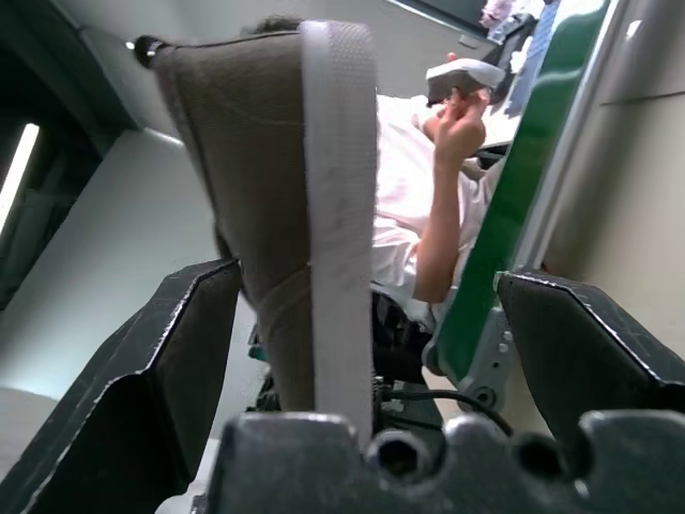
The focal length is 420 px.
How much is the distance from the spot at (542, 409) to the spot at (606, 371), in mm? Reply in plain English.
The distance of the spot at (542, 409) from the spot at (606, 371) is about 22 mm.
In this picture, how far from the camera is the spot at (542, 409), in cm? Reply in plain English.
The estimated depth of the spot at (542, 409) from the camera is 8.5 cm.
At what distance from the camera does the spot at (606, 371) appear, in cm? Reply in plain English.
The spot at (606, 371) lies at roughly 6.7 cm from the camera.
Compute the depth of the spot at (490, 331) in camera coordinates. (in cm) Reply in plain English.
The distance between the lens and the spot at (490, 331) is 33.4 cm.
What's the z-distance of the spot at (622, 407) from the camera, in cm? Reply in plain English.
Seen from the camera, the spot at (622, 407) lies at a depth of 6.4 cm.
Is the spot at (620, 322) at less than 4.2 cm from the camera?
Nope
